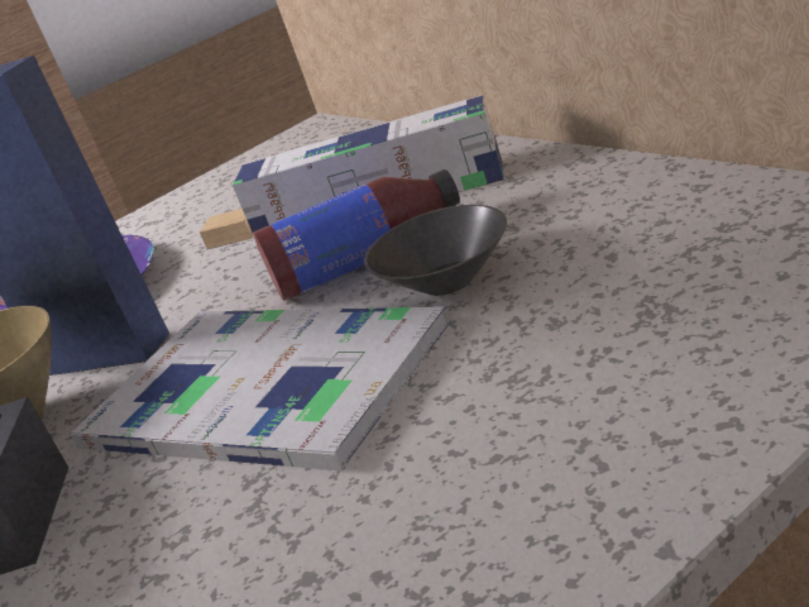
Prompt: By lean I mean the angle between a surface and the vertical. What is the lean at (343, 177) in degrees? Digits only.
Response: 0

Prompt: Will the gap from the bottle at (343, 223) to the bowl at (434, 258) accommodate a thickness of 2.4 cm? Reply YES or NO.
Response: NO

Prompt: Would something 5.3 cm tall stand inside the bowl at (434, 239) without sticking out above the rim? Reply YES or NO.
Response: NO

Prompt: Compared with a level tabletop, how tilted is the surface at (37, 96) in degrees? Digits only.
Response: 90

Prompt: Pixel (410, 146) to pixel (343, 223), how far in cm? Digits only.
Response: 12.3

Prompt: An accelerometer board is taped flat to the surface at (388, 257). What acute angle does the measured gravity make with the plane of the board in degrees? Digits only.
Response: 43

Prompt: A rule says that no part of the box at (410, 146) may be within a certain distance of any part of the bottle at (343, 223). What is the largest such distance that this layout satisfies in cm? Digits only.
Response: 4.1

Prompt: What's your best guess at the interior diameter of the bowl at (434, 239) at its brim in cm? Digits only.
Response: 10.0

